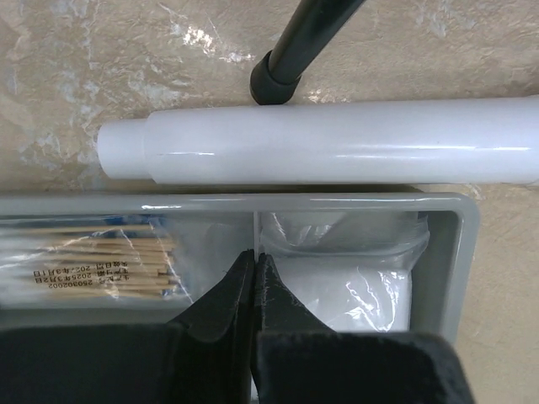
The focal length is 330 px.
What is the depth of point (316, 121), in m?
0.12
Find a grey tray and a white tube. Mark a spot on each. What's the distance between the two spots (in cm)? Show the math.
Grey tray: at (461, 252), depth: about 13.0 cm
White tube: at (338, 151), depth: about 12.1 cm
Offset in the image plane: about 6.4 cm
Depth offset = 13.0 - 12.1 = 0.9 cm
Straight-line distance = sqrt(offset in the image plane^2 + depth offset^2) = sqrt(6.4^2 + 0.9^2) = 6.5 cm
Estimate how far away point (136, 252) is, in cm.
15.3
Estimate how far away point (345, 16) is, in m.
0.08
